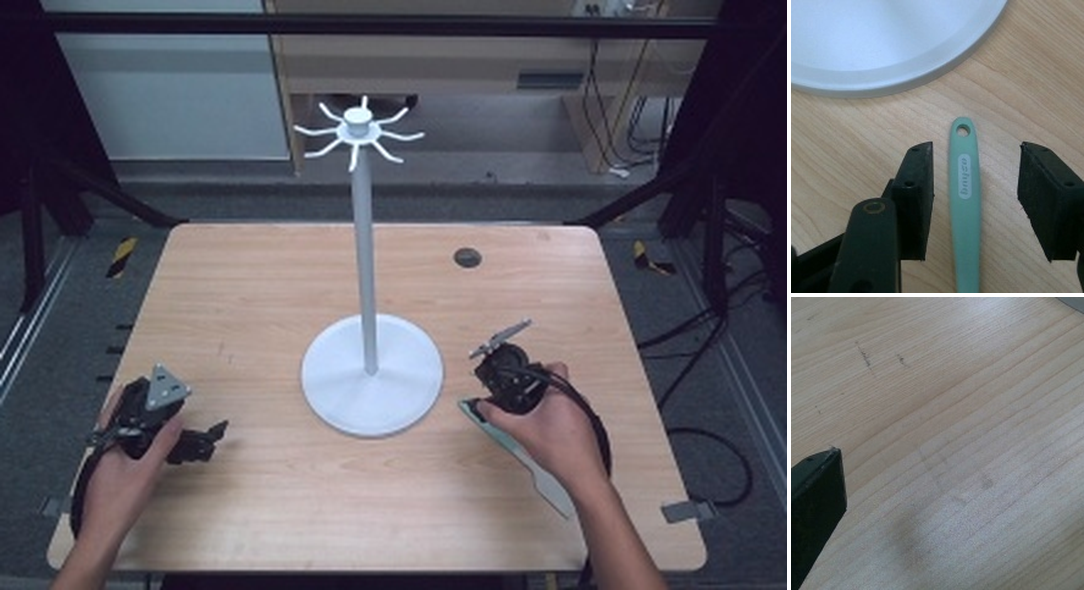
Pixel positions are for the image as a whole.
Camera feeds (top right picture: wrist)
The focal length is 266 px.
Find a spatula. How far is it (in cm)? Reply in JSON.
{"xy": [966, 202], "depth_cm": 14.4}
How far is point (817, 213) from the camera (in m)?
0.148
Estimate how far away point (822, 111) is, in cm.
15.8
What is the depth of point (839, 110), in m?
0.158
